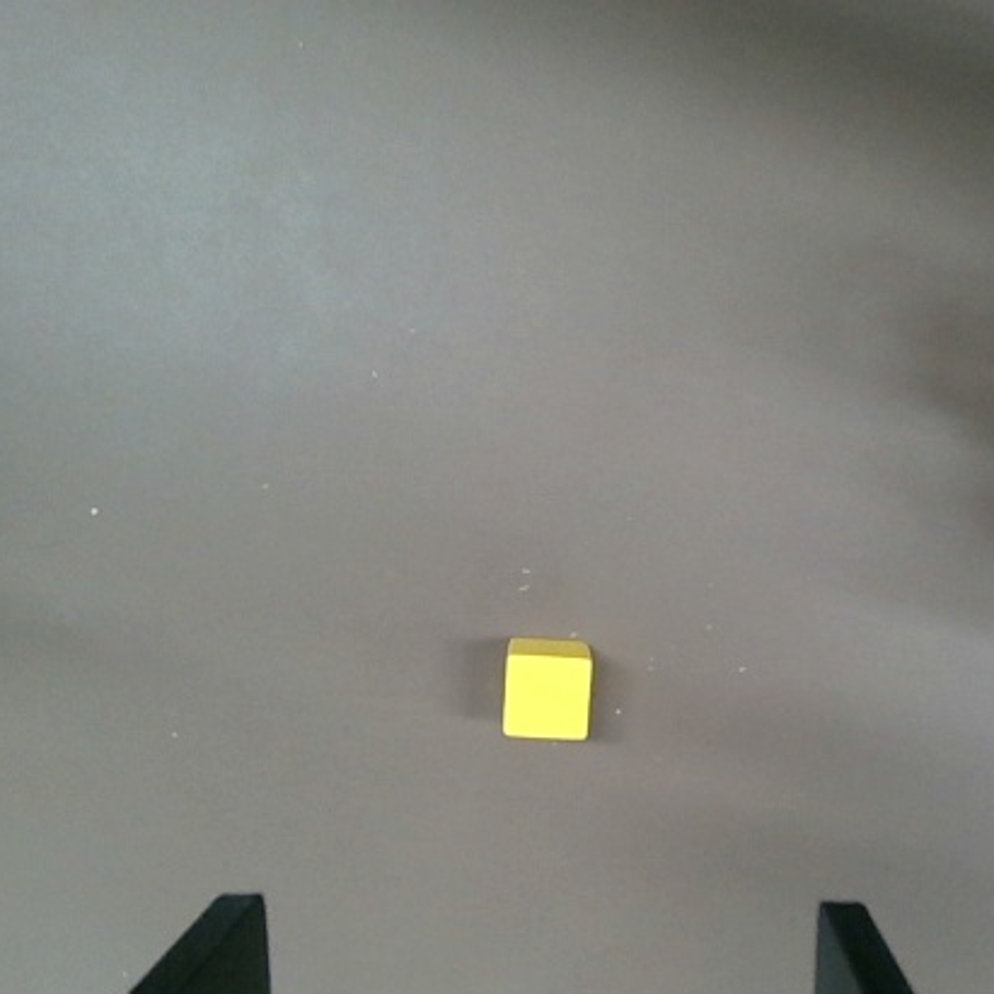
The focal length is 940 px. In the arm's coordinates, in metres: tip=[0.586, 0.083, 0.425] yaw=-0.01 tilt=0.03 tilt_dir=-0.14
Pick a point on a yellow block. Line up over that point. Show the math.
Yellow block: pixel (545, 671)
Going straight down, the gripper lands at: (567, 597)
Gap right in the image ~ -0.014 m
Gap up in the image ~ -0.036 m
Image right, in the arm's axes = (cos(yaw), sin(yaw)) = (cos(-0.01), sin(-0.01)) = (1.000, -0.010)
Image up, in the arm's axes = (-sin(yaw), cos(yaw)) = (0.010, 1.000)
Move = gap right * image right + gap up * image up = -0.014 * (1.000, -0.010) + (-0.036) * (0.010, 1.000) = (-0.014, -0.036) m
Target = tip + move = (0.586, 0.083) + (-0.014, -0.036) = (0.572, 0.047) m
Distance to move = sqrt((-0.014)**2 + (-0.036)**2) = 0.039 m
Lined up to begin with (within 0.02 m)? 0.039 >= 0.02, so no
